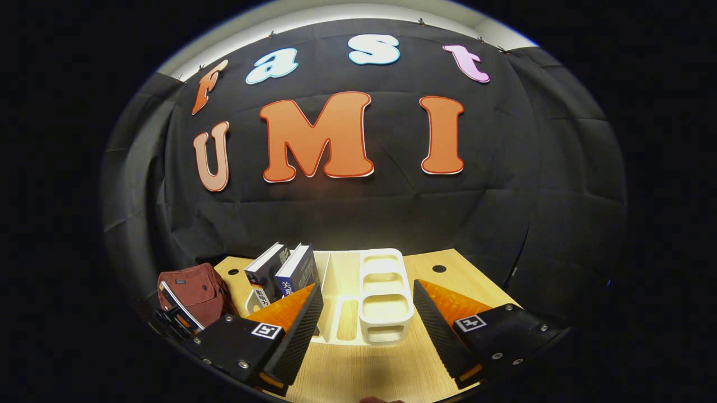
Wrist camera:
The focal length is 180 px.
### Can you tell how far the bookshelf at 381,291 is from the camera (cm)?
approximately 32.1 centimetres

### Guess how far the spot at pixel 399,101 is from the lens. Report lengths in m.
approximately 0.445 metres

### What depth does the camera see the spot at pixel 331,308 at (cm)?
approximately 43.1 centimetres

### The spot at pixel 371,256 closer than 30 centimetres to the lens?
no

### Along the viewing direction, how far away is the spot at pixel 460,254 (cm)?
approximately 67.3 centimetres

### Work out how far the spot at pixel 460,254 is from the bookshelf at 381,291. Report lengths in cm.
approximately 53.1 centimetres

